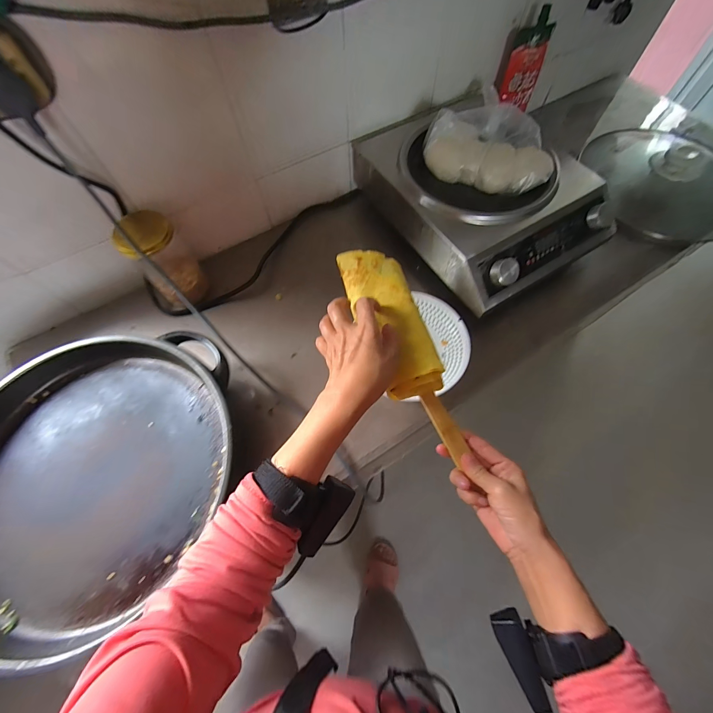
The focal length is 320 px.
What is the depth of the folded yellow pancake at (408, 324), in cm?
41.4
